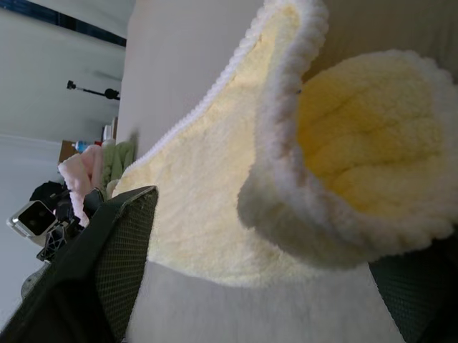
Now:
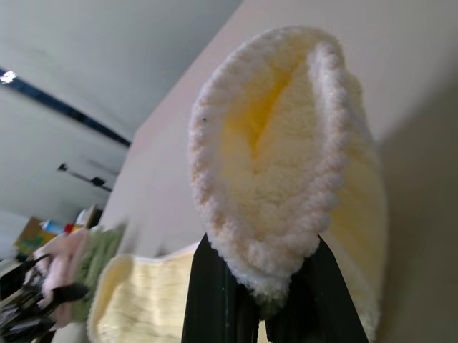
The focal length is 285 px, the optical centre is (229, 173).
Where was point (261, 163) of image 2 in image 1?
moved
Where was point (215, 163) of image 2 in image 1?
moved
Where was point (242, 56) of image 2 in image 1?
moved
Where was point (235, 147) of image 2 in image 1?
moved
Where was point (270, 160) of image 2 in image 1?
moved
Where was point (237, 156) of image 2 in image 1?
moved
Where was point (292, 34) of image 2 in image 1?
moved
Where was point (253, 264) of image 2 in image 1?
moved
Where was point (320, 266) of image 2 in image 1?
on the gripper
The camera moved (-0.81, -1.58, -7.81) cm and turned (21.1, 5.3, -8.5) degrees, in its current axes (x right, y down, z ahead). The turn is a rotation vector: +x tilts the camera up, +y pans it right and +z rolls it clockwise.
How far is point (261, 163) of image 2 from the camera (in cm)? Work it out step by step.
Same point in image 1: it moved, so can't triangulate
Depth ≈ 8.9 cm
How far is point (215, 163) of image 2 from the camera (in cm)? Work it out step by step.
Same point in image 1: it moved, so can't triangulate
Depth ≈ 7.5 cm
